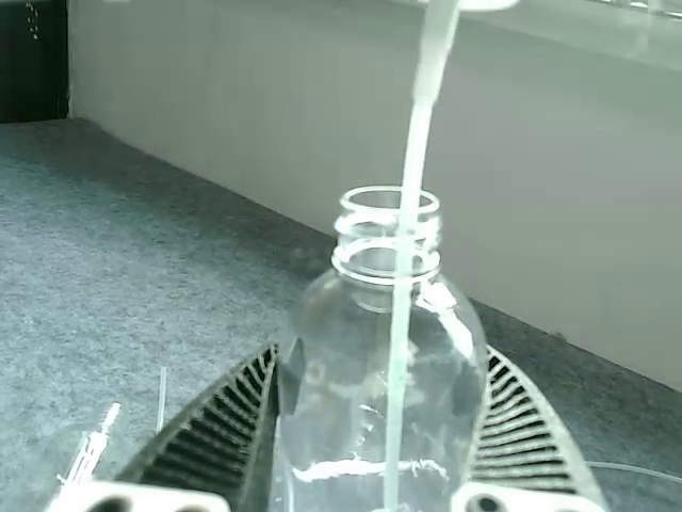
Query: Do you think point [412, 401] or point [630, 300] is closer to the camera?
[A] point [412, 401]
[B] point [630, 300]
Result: A
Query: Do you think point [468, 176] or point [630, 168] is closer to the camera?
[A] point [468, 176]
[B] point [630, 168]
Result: B
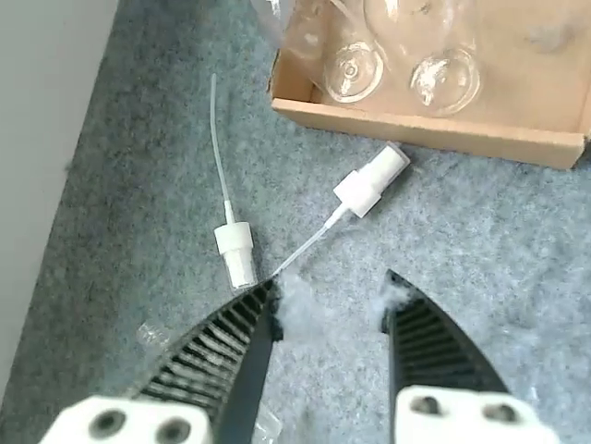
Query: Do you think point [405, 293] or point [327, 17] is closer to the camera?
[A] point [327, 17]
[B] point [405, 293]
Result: B
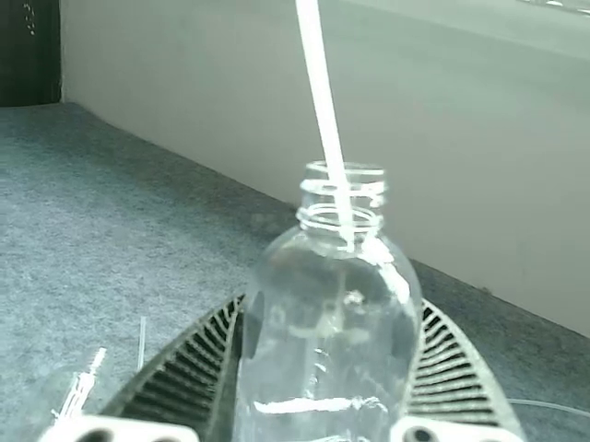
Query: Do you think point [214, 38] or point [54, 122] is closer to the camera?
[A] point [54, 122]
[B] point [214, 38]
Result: B
